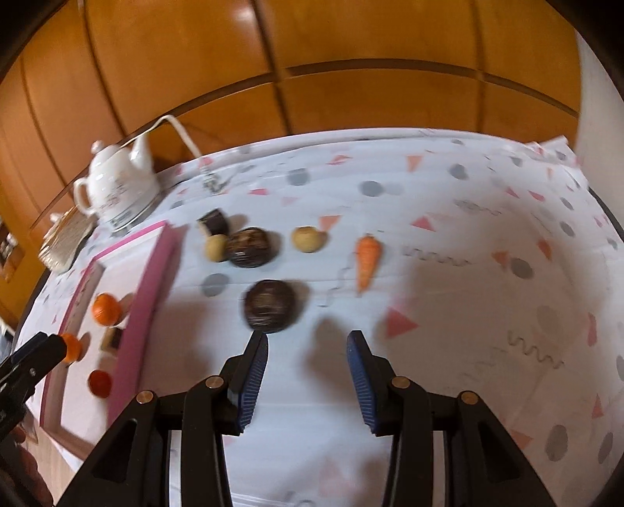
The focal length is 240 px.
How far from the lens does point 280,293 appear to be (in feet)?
0.58

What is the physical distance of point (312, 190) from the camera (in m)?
0.30

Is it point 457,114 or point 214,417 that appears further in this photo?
point 457,114

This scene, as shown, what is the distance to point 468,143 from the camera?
33.5 cm

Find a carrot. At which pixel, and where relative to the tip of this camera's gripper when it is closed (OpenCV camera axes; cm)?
(367, 261), offset (5.1, -4.5, 6.9)

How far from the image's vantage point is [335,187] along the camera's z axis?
29.9cm

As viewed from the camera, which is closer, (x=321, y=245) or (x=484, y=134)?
(x=321, y=245)

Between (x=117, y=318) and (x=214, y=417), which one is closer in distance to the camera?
(x=214, y=417)

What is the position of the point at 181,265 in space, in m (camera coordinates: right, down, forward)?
(-0.146, -0.007, 0.253)

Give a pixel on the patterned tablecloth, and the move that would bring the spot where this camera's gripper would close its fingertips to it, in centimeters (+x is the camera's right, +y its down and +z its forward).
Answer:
[488, 273], offset (16.8, -3.5, 4.8)

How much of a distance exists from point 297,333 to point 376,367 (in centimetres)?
9.2

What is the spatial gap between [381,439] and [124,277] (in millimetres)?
352

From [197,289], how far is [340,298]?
0.459 feet

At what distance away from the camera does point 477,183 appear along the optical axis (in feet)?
0.86

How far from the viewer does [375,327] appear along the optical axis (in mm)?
169

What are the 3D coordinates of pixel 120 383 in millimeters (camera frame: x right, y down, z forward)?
(-153, 92, 137)

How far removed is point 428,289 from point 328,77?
38.1cm

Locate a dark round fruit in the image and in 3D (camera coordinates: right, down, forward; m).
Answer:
[268,305], at (-0.028, 0.024, 0.171)

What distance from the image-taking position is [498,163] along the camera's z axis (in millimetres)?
257

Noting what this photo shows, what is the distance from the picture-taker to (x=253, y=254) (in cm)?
21.9
